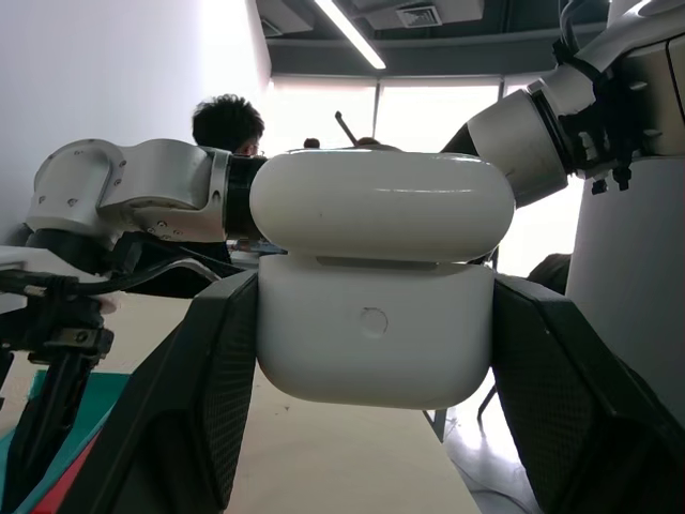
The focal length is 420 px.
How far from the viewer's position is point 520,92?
0.846 feet

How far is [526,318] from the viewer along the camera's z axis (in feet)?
0.255

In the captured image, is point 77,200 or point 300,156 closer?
point 300,156

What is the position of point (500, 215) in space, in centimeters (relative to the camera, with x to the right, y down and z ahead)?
(3.0, -0.8, 7.8)

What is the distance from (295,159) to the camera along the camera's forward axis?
84mm

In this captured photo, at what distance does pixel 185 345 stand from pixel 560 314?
0.063 meters

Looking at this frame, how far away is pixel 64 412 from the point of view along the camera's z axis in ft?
0.733

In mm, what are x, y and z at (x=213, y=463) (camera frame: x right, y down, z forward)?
(-19, 31, 64)

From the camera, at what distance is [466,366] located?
0.083m

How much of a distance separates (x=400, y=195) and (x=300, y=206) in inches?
0.75

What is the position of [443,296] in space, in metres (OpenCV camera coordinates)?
(0.021, 0.008, 0.085)

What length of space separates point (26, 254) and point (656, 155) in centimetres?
35.3

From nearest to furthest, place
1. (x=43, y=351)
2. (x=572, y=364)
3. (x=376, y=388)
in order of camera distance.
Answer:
(x=572, y=364), (x=376, y=388), (x=43, y=351)

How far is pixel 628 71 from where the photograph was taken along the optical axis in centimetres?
22.1

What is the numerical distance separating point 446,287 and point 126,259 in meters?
0.231

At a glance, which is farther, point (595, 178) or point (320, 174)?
point (595, 178)

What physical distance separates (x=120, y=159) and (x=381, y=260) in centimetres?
23.7

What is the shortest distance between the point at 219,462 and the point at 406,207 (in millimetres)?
54

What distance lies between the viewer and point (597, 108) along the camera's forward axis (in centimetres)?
23.1

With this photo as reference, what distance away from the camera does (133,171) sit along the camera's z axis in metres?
0.256

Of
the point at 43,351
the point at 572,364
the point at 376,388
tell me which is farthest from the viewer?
the point at 43,351

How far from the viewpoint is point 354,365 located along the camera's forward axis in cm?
8.5
